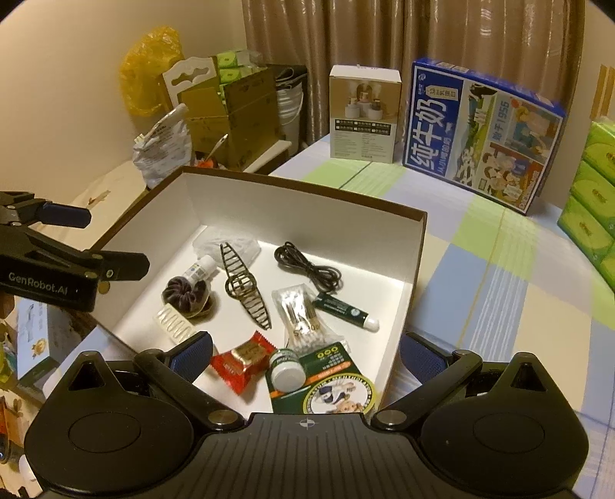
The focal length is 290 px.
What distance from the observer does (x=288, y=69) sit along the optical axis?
4.049 feet

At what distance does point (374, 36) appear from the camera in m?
1.051

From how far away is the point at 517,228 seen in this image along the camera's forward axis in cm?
42.3

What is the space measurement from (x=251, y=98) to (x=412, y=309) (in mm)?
1141

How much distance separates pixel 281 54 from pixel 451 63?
1.039m

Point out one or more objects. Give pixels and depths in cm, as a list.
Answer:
- checked tablecloth (500,269): 37.0 cm
- green printed packet (331,384): 25.4 cm

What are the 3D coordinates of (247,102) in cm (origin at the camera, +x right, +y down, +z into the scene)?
(-25.6, -69.9, 106.4)

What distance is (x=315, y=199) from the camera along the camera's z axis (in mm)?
331

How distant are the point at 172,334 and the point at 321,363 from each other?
6.44 inches

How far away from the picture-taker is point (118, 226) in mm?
303

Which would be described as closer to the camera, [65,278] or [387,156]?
[65,278]

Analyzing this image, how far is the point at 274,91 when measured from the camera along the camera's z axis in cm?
121.2

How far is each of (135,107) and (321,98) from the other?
103.3 centimetres

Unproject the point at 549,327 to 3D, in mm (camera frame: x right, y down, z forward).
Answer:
(347, 89, 295)

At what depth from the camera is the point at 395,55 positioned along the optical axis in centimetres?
106.1

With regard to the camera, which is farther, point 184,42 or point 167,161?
point 184,42

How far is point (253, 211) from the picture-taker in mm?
389
